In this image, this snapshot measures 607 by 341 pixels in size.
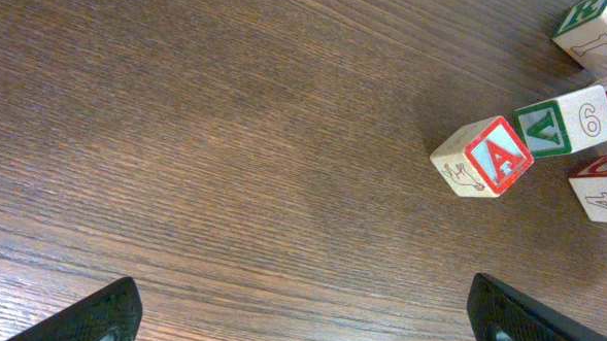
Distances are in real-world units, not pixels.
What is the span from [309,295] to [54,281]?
0.121m

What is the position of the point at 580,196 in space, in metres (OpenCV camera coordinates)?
(0.169, 0.016, 0.200)

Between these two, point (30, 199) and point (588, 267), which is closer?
point (30, 199)

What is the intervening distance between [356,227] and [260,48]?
4.22 inches

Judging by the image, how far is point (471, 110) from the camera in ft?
0.639

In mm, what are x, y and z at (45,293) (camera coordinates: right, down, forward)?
(-119, 56, 153)

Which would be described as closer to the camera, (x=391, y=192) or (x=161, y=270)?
(x=161, y=270)

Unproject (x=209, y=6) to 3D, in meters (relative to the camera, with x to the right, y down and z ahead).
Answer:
(-0.048, -0.085, 0.174)

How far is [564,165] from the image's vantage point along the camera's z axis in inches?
7.98

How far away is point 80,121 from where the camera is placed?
160 mm

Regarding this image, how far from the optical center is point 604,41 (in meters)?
0.186

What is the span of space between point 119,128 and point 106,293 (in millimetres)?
106

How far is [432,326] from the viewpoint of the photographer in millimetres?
182

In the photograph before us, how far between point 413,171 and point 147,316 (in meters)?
0.155

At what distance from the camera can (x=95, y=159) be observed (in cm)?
16.0

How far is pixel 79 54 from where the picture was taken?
0.162 meters

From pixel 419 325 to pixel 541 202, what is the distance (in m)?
0.105

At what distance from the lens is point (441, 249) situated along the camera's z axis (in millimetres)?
186

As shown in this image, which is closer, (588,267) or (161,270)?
(161,270)

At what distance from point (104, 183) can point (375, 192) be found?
0.136 metres

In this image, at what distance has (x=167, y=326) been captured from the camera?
0.160 metres
